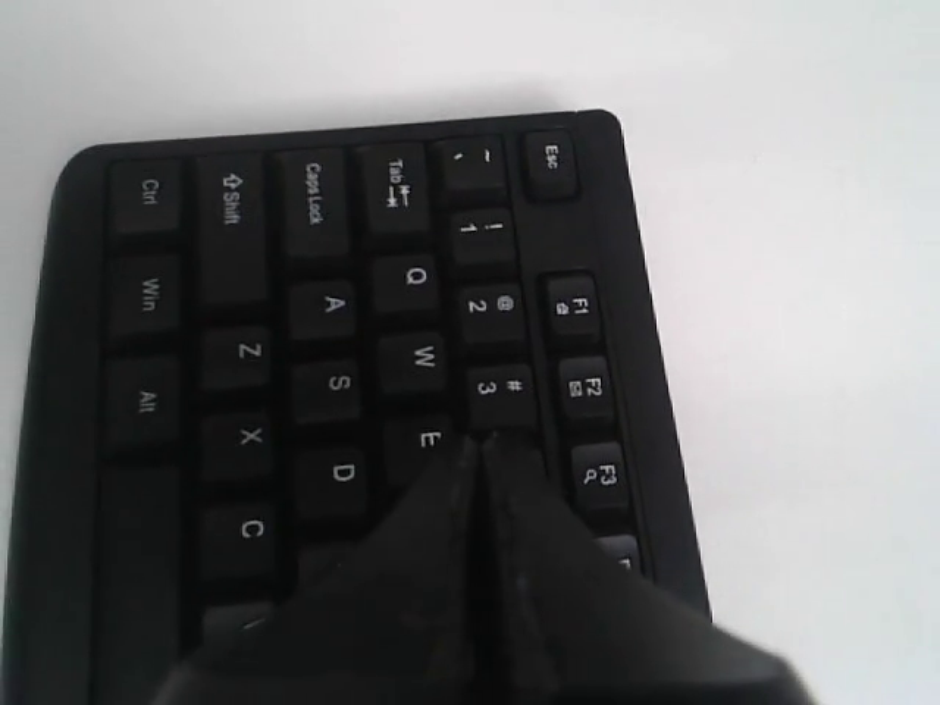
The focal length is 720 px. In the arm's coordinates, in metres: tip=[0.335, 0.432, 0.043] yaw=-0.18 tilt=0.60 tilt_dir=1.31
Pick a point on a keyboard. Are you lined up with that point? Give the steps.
Keyboard: at (279, 315)
Where the gripper would land if lowered vertically: (459, 519)
Gap right in the picture ≈ -0.041 m
Gap up in the picture ≈ 0.043 m
Picture right, in the arm's axes = (cos(yaw), sin(yaw)) = (cos(-0.18), sin(-0.18)) = (0.984, -0.179)
Picture up, in the arm's axes = (-sin(yaw), cos(yaw)) = (0.179, 0.984)
Move = gap right × picture right + gap up × picture up = -0.041 × (0.984, -0.179) + 0.043 × (0.179, 0.984) = (-0.033, 0.050) m
Goal = tip + move = (0.335, 0.432) + (-0.033, 0.050) = (0.302, 0.482) m
Length of the move = √((-0.033)² + 0.050²) = 0.060 m
Lined up (within 0.02 m)? 0.060 ≥ 0.02, so no
